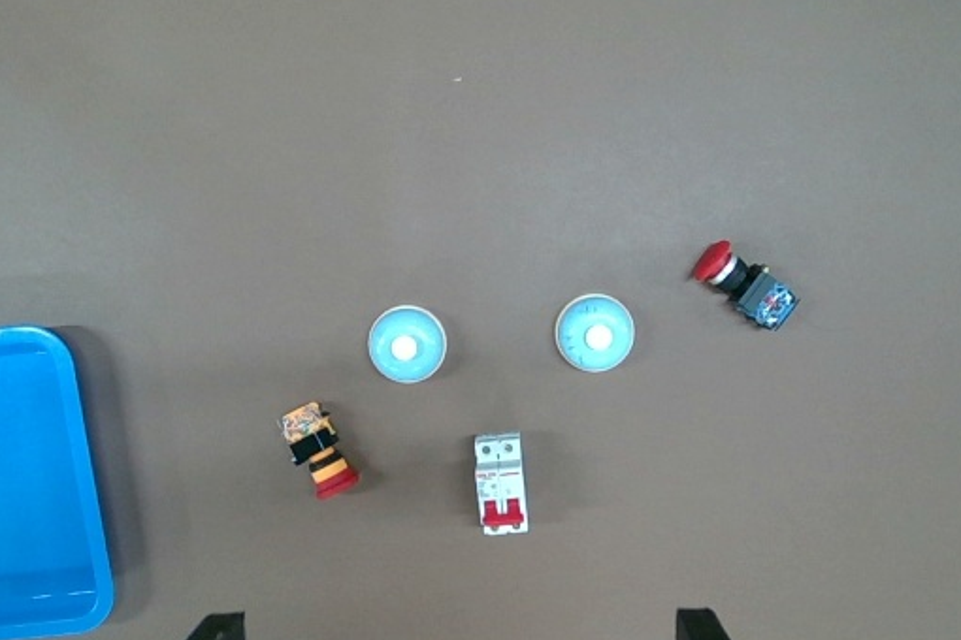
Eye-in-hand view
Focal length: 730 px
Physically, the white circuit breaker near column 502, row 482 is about 7.6cm in length.
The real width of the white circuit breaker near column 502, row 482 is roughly 3.8cm.
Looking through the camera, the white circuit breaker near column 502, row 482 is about 56.3cm away.
